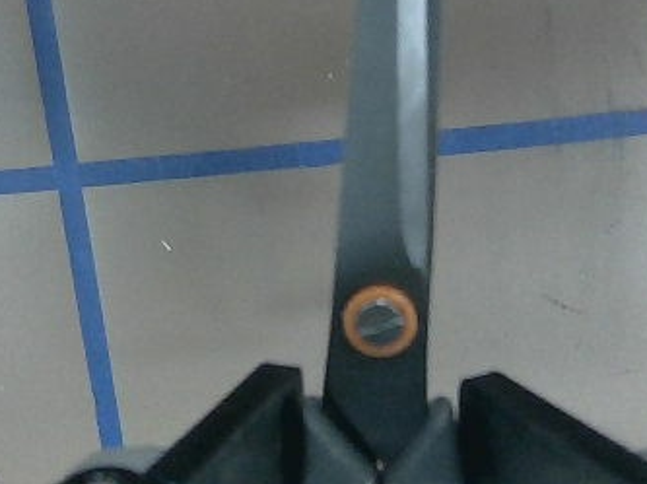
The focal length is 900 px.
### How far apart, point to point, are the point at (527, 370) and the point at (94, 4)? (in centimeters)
21.3

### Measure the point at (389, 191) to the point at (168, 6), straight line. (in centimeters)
21.3

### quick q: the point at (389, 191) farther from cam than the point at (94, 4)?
no

